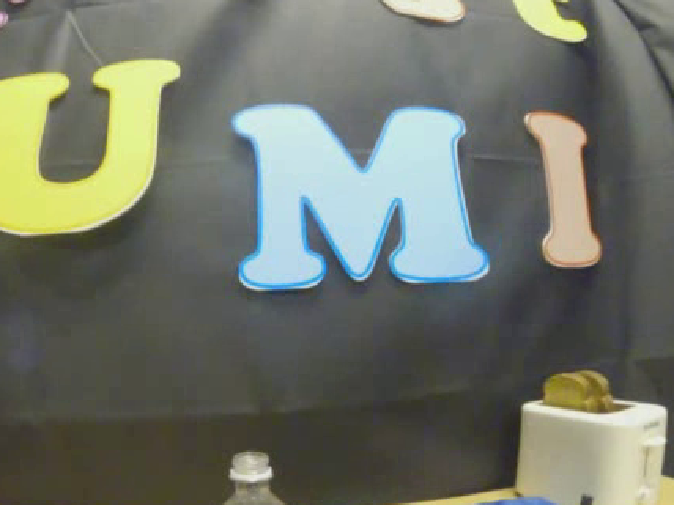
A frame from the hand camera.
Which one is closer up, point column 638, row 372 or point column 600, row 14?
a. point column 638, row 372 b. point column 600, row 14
a
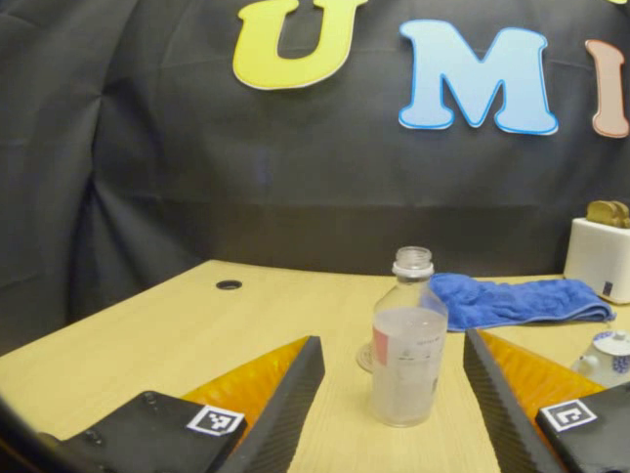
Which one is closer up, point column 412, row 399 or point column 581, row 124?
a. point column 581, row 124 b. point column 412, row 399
b
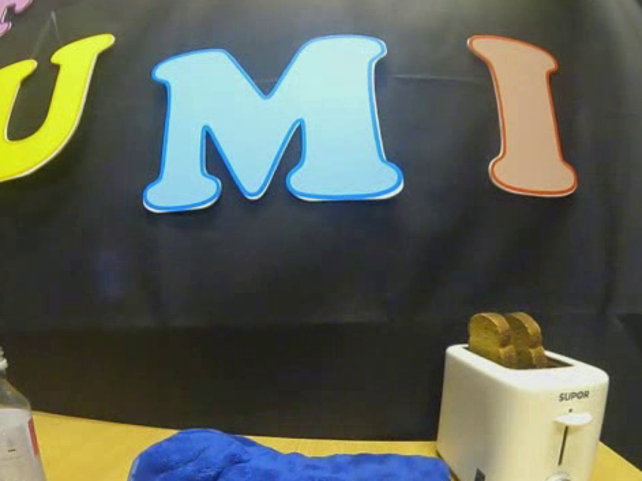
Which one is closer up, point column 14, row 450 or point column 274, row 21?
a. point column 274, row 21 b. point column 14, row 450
b
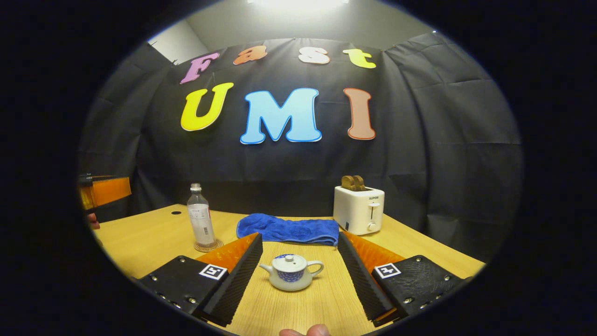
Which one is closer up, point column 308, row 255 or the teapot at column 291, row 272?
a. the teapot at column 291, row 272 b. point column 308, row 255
a
